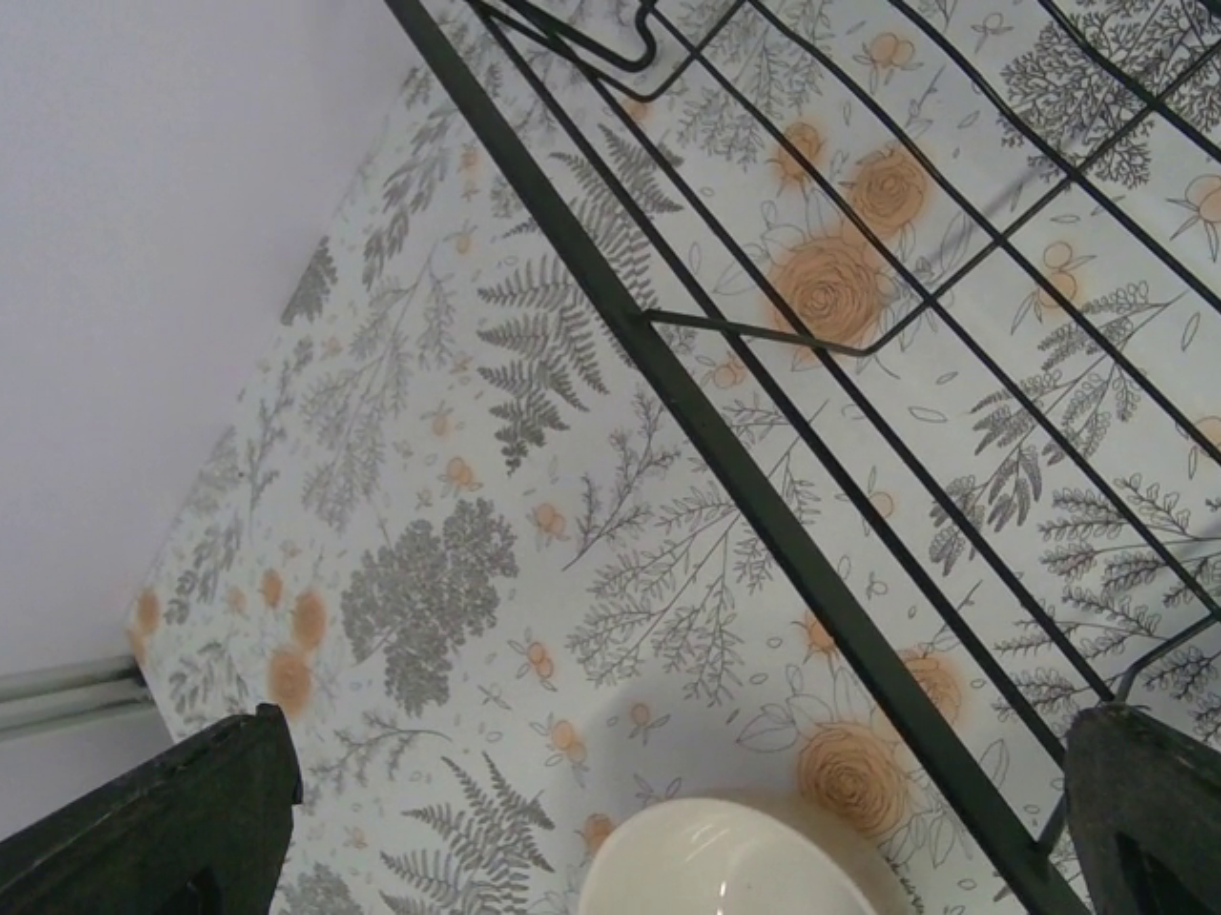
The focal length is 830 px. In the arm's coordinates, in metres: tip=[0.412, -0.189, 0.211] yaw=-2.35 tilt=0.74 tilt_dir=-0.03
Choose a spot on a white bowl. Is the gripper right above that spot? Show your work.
White bowl: pixel (708, 856)
Spot straight below the gripper: (1005, 601)
Gap right in the image ≈ -0.097 m
Gap up in the image ≈ -0.091 m
Image right, in the arm's axes = (cos(yaw), sin(yaw)) = (cos(-2.35), sin(-2.35)) = (-0.703, -0.711)
Image up, in the arm's axes = (-sin(yaw), cos(yaw)) = (0.711, -0.703)
Move = gap right × image right + gap up × image up = -0.097 × (-0.703, -0.711) + (-0.091) × (0.711, -0.703) = (0.003, 0.133) m
Target = tip + move = (0.412, -0.189) + (0.003, 0.133) = (0.415, -0.056) m
Length of the move = √(0.003² + 0.133²) = 0.133 m
Lined up (within 0.02 m)? 0.133 ≥ 0.02, so no
